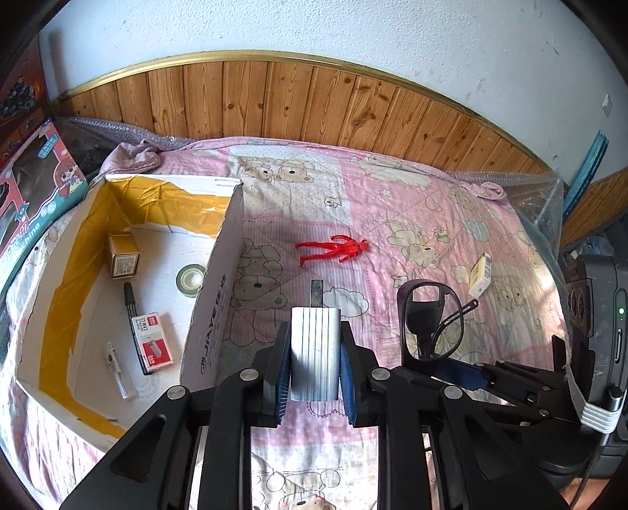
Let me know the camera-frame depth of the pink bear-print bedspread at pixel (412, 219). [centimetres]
~47.0 centimetres.
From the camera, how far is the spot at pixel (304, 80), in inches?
~15.4 inches.
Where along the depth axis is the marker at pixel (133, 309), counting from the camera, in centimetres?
~25.5 centimetres.
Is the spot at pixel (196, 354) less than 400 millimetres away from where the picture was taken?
Yes.
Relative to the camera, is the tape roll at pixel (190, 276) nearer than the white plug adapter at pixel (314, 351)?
No.
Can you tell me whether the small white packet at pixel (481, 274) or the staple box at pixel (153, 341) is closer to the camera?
The staple box.
